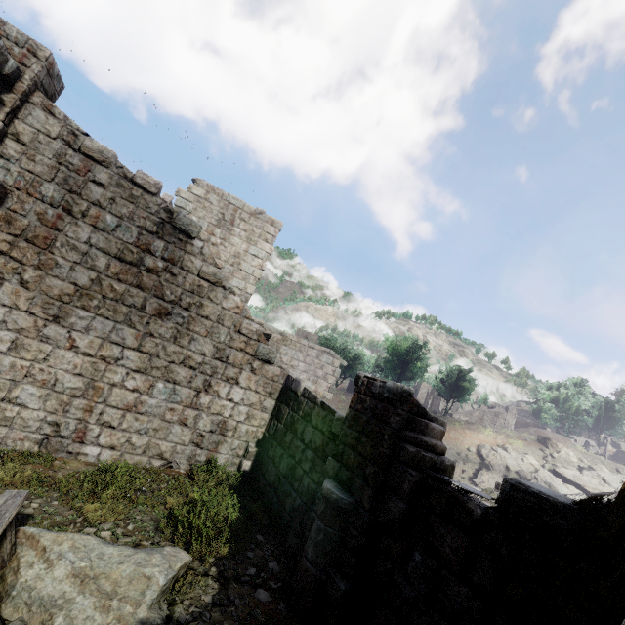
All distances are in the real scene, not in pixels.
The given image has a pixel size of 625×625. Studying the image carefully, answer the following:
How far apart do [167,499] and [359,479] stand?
4203 millimetres

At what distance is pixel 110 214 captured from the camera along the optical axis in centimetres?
764

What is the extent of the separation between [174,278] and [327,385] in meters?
10.2

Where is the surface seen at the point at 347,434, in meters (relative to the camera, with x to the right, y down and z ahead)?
(0.66, 2.33, 5.99)

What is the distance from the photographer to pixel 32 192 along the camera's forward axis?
695cm

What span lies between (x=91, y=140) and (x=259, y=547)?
32.2 ft

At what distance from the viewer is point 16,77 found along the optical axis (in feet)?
21.6

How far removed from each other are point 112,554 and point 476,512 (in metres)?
4.91

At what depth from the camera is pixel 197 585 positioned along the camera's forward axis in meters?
4.78

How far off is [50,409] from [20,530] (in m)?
3.53

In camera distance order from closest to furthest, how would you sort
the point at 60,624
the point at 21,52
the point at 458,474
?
1. the point at 60,624
2. the point at 21,52
3. the point at 458,474

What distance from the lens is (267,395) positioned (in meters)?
9.60

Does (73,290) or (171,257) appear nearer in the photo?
(73,290)

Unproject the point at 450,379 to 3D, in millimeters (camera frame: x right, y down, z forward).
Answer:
(23920, 11579, 54094)

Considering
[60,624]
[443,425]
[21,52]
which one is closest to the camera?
[60,624]

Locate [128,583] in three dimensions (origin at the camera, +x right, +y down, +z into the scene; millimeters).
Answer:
(-2416, 3557, 4102)

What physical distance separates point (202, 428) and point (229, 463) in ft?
4.12

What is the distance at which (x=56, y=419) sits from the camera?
23.4 ft

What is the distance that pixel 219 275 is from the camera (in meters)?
8.83

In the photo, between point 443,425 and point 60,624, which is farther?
point 443,425

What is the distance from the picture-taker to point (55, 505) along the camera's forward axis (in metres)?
5.55

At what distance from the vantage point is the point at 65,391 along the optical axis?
7.20 m
